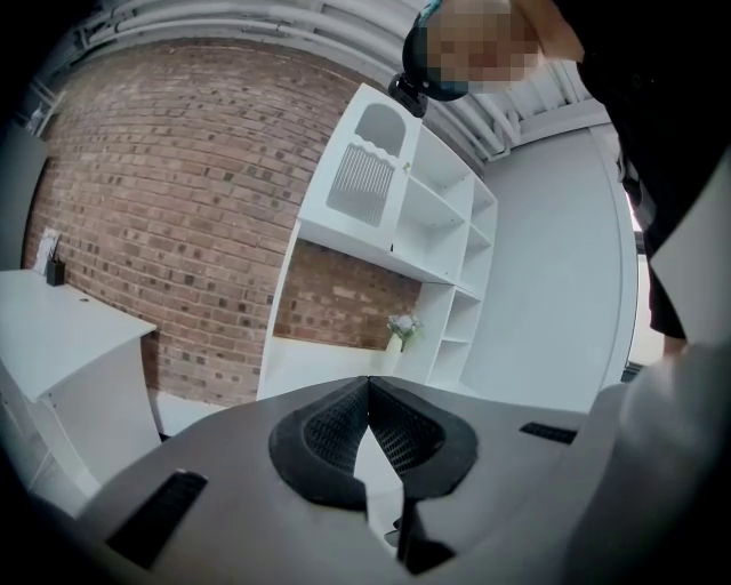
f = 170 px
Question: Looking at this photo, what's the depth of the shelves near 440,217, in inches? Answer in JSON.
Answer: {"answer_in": 31.1}

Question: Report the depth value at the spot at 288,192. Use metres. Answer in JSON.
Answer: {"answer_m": 0.667}

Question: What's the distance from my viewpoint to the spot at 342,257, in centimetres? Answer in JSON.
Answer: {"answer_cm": 80.0}

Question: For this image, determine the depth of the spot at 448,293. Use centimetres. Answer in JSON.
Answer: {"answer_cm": 76.3}

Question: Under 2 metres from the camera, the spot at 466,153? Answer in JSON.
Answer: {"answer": true}

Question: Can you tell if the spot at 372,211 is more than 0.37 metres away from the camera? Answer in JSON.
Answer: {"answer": true}

